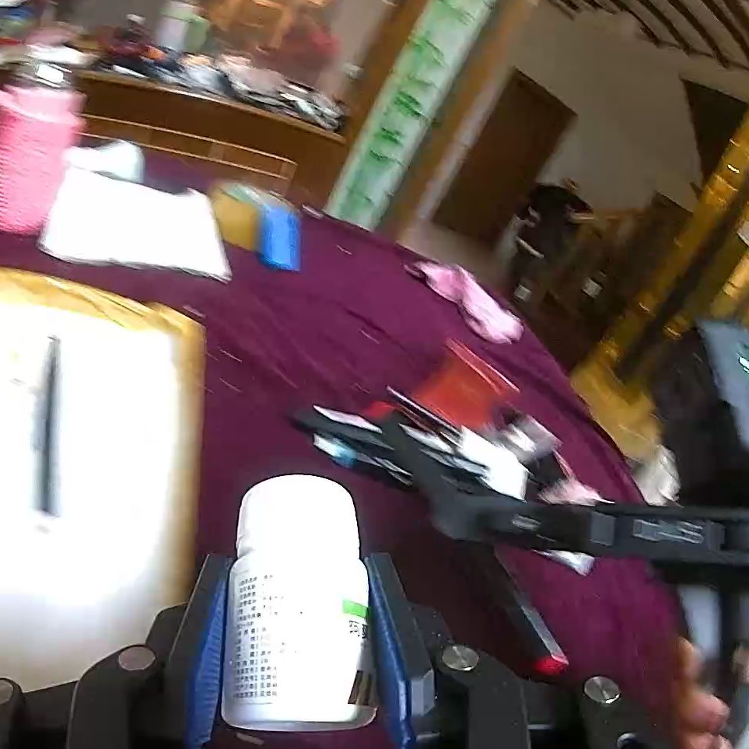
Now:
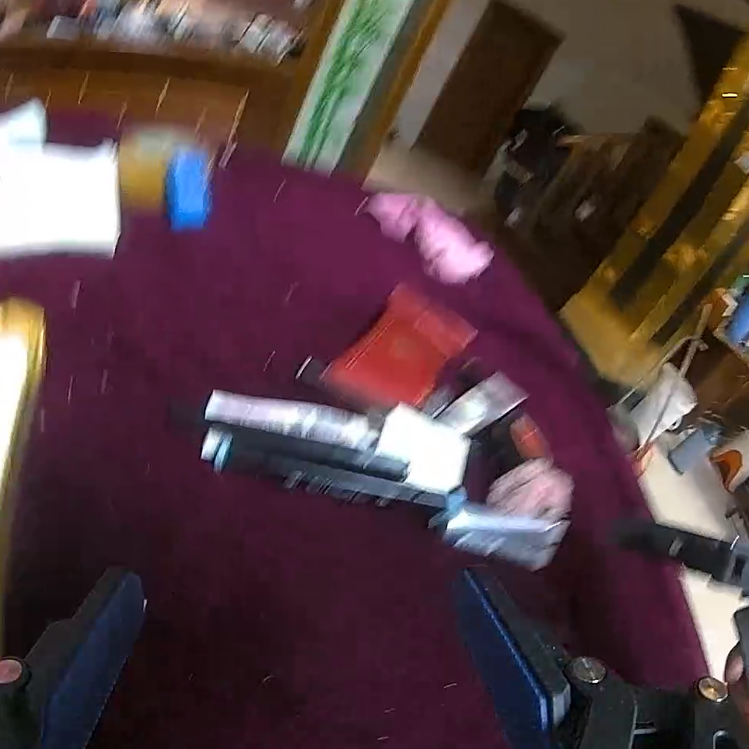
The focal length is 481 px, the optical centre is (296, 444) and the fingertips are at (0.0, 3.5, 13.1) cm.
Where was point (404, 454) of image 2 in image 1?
[482, 460]
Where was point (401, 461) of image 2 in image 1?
[481, 464]
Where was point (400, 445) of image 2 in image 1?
[478, 455]
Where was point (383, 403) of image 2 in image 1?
[458, 427]
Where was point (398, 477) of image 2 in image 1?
[479, 478]
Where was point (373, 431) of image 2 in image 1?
[453, 446]
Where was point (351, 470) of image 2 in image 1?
[443, 471]
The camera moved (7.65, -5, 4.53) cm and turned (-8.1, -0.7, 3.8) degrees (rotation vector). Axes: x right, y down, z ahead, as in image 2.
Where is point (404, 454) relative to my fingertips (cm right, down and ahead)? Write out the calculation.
Match in image 1: (482, 460)
Lens distortion: too large to triangulate
Estimated depth: about 30.0 cm
Right of the camera = (x - centre x) * depth / focal length = (404 - 296) * 30.0 / 481 = 6.7 cm
Down from the camera = (y - centre y) * depth / focal length = (454 - 444) * 30.0 / 481 = 0.6 cm
From the fingertips = (right, down, depth) - fingertips = (6.7, 0.6, 30.0) - (0.0, 3.5, 13.1) = (6.7, -2.9, 16.9) cm
Would the fingertips close on that exact spot? no
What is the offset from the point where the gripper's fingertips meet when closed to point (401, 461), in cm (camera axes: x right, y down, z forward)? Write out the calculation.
Match in image 1: (481, 464)
Lens distortion: too large to triangulate
Estimated depth: about 29.7 cm
Right of the camera = (x - centre x) * depth / focal length = (401 - 296) * 29.7 / 481 = 6.5 cm
Down from the camera = (y - centre y) * depth / focal length = (461 - 444) * 29.7 / 481 = 1.0 cm
From the fingertips = (right, down, depth) - fingertips = (6.5, 1.0, 29.7) - (0.0, 3.5, 13.1) = (6.5, -2.5, 16.6) cm
Would the fingertips close on that exact spot? no
